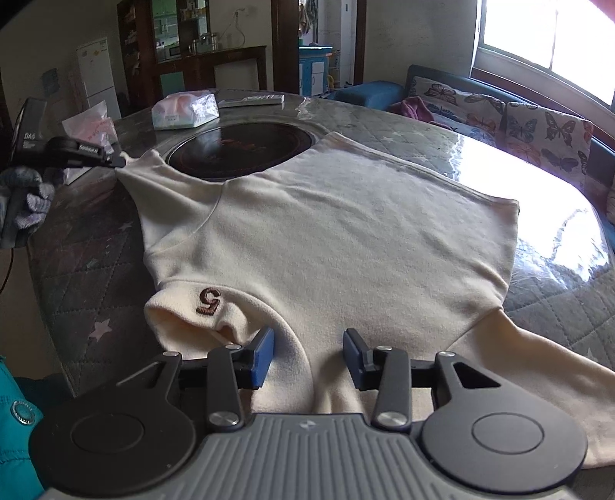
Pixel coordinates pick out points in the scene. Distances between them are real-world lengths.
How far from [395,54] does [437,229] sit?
2008mm

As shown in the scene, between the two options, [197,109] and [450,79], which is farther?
[450,79]

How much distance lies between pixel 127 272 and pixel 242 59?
2496mm

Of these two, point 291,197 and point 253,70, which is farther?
point 253,70

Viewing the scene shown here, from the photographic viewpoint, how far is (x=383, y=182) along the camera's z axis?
11.06 inches

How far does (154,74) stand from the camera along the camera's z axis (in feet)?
6.146

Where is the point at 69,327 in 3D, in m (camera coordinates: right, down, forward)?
(-0.199, 0.049, 0.174)

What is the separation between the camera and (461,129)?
1.271 meters

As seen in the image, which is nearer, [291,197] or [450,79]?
[291,197]

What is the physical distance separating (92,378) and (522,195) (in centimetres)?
53.1

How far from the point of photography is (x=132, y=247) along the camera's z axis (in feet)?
0.789

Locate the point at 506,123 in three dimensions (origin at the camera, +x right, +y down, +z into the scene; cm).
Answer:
(117.8, -85.8, 122.6)

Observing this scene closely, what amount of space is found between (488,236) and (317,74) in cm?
348.3

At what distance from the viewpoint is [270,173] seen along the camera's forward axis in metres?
0.281

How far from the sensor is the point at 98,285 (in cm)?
20.6

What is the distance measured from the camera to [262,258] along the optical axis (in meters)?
0.180

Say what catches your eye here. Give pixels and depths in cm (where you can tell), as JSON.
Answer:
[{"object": "black hob", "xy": [238, 154], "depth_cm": 38.7}, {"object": "table", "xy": [77, 269], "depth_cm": 22.0}, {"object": "cream sweater", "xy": [327, 231], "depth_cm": 19.8}, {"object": "sleeve", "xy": [154, 173]}]

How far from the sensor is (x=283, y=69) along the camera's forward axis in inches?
83.47
